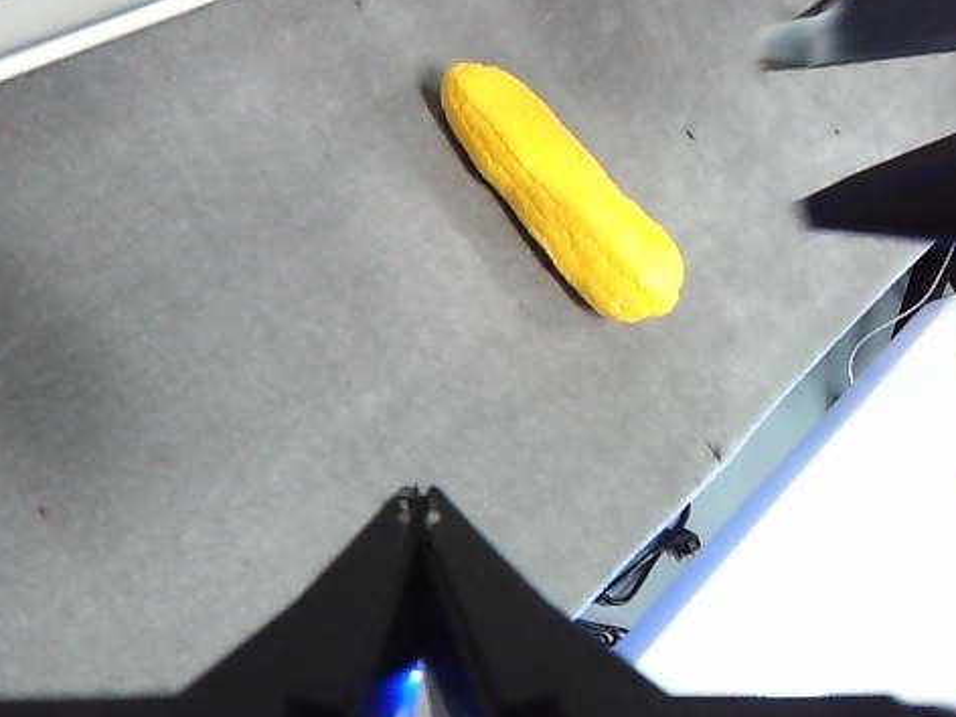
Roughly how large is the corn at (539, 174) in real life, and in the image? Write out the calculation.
Physical span ~ 13.8 cm
Edge pixels: (442, 71), (668, 312)
Span in the image = sqrt((668 - 442)**2 + (312 - 71)**2) = 330 px
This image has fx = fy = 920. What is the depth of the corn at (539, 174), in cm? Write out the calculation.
Depth = focal length * physical span / span in the image = 920 * 13.8 / 330 = 38.5 cm
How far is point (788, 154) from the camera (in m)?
0.492
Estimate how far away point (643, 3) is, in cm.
47.3
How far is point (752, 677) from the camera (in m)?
0.383
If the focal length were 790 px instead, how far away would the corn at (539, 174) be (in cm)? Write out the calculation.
Depth = focal length * physical span / span in the image = 790 * 13.8 / 330 = 33.0 cm
